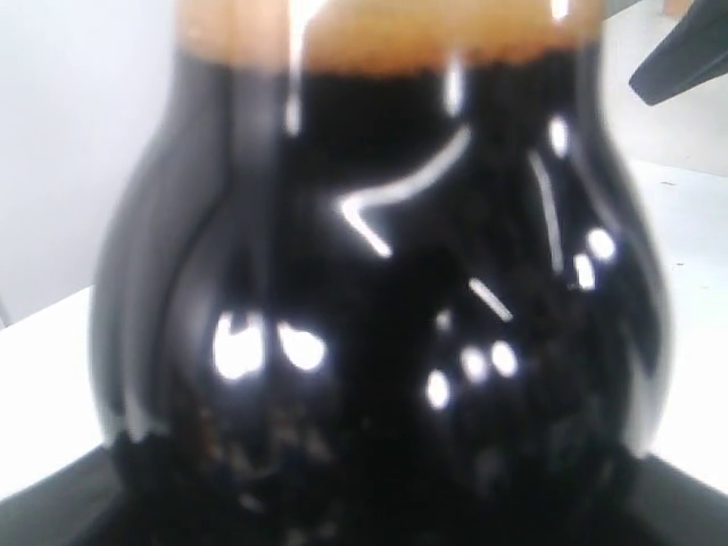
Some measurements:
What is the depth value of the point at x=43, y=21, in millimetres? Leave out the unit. 660
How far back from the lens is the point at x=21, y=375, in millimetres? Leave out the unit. 421
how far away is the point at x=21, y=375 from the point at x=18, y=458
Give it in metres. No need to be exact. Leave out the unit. 0.08
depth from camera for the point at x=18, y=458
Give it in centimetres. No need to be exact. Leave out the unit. 36
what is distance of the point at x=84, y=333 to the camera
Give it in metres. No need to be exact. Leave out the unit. 0.47
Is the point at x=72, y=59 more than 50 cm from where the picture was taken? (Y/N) Y
